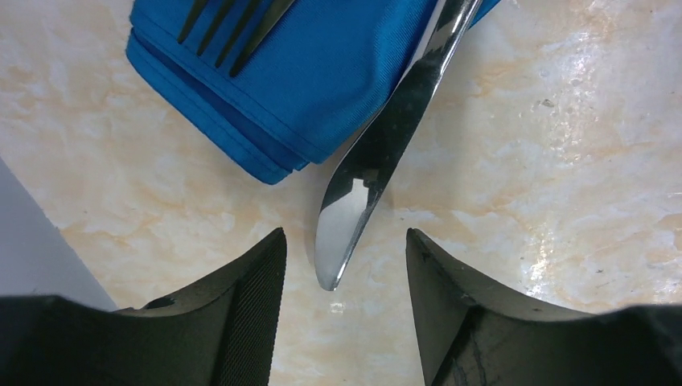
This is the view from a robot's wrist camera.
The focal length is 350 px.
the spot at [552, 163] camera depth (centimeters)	14.3
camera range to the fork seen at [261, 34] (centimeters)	10.8
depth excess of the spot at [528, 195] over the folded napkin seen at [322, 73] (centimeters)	4.2
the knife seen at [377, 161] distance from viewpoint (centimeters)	13.2
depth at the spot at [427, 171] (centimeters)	15.1
